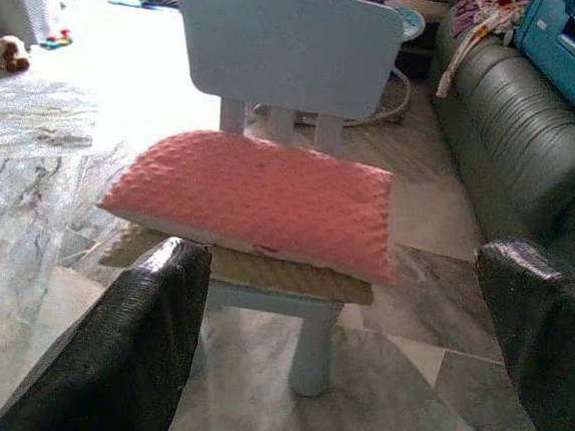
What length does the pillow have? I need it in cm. 40.7 cm
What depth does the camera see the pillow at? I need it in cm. 60.3 cm
